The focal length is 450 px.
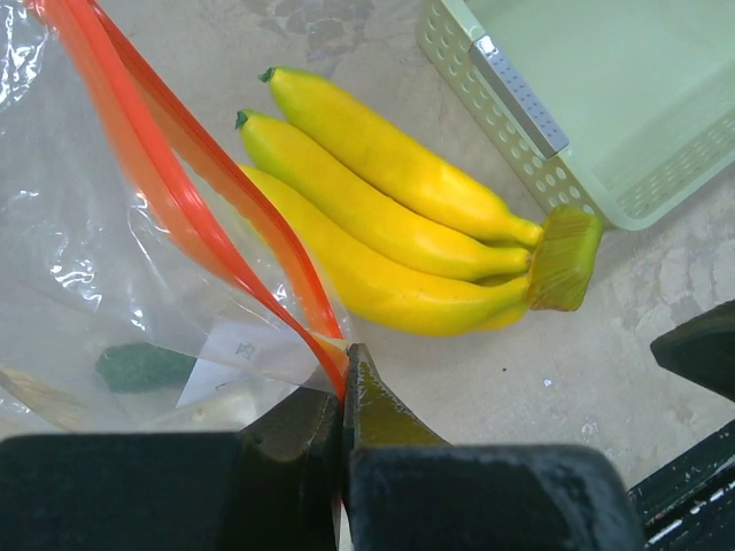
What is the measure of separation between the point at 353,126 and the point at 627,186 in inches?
9.00

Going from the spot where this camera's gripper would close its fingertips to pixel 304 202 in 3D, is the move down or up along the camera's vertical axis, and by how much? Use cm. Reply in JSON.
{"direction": "up", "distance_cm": 6.5}

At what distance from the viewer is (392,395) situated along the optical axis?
0.323ft

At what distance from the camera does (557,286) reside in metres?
0.20

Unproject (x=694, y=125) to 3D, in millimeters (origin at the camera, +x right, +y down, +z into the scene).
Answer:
(253, -121, 347)

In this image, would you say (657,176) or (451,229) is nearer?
(451,229)

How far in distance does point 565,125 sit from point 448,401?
0.742 ft

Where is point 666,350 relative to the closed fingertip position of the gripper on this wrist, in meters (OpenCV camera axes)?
(0.111, 0.000, 0.007)

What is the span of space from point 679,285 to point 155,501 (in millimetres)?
396

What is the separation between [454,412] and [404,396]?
0.04 metres

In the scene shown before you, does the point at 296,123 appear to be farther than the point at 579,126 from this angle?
No

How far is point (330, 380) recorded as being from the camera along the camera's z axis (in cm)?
10.9

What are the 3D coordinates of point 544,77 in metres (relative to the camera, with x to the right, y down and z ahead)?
(0.133, -0.156, 0.342)

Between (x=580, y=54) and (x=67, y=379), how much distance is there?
1.407ft

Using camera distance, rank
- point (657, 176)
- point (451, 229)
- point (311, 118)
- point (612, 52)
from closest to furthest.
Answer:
1. point (311, 118)
2. point (451, 229)
3. point (657, 176)
4. point (612, 52)

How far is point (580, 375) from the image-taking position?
12.79 inches

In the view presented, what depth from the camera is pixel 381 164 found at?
0.825 ft

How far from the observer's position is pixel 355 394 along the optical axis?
0.10 m

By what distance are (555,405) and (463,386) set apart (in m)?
0.07

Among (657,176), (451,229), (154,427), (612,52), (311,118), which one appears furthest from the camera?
(612,52)

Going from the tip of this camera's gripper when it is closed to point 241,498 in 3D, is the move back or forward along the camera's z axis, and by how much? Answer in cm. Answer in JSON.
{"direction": "back", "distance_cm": 11.2}

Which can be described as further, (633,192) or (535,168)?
(633,192)

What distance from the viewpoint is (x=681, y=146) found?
1.129ft

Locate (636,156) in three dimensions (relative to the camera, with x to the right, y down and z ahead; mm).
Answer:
(204, -95, 342)

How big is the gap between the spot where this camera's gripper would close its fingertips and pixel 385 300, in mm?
98

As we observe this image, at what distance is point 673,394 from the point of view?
0.33 metres

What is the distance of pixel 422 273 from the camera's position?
0.25 m
